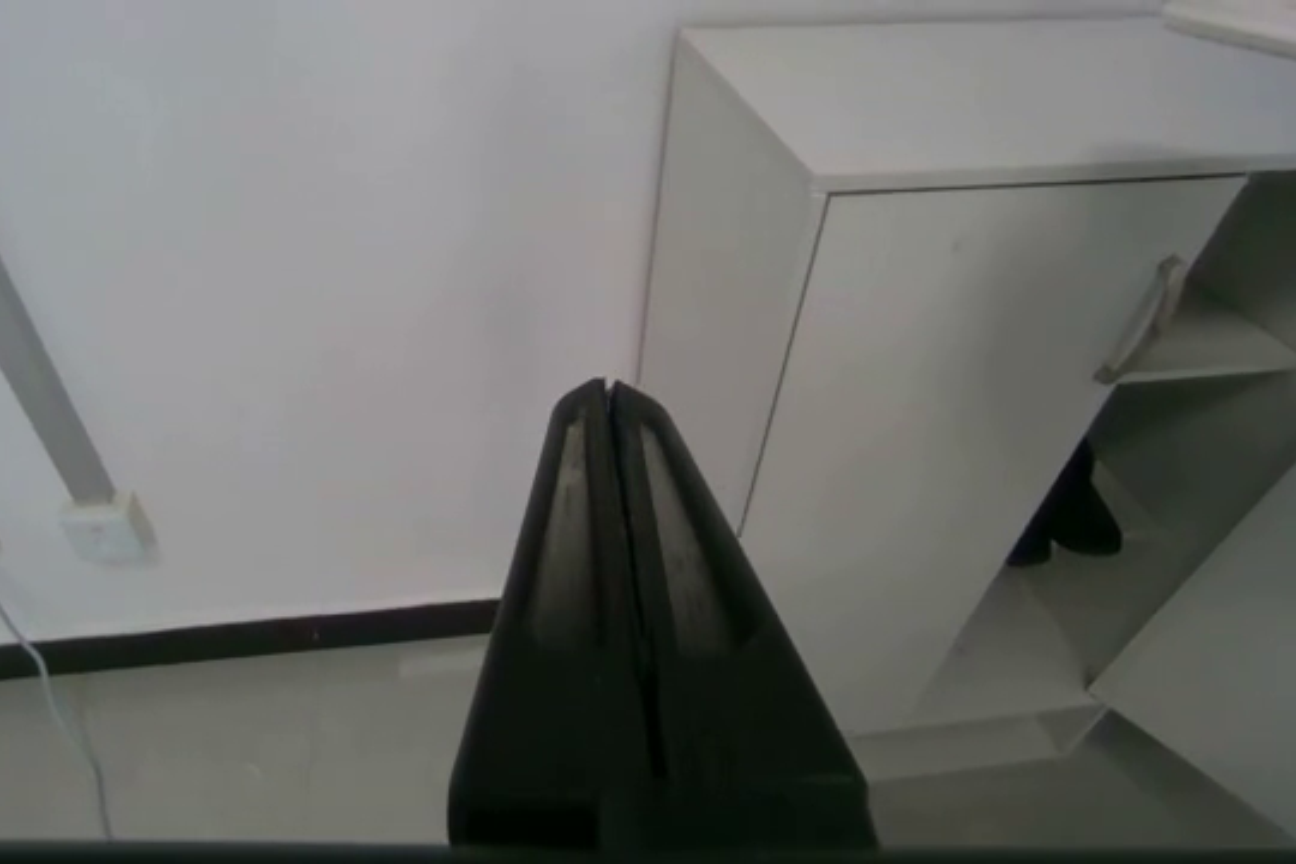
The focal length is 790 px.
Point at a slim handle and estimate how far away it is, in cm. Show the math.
Position in the image: (1153, 320)
Edges: (1112, 382), (1183, 261)
Apparent size = √((1183 - 1112)² + (382 - 261)²) = 140 px
Physical size ≈ 7.9 cm
Distance from the camera = focal length · physical size / apparent size = 790 · 7.9 / 140 = 44.6 cm
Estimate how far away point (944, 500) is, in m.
0.559
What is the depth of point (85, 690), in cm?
92.5
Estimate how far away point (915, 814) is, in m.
0.894
